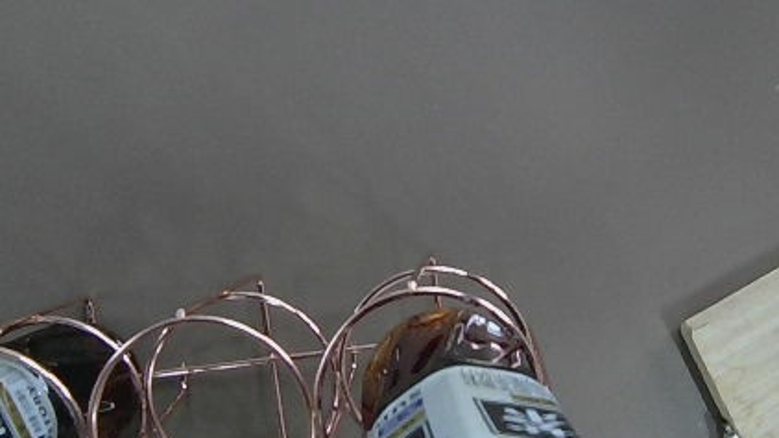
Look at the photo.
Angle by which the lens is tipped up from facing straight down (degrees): 7 degrees
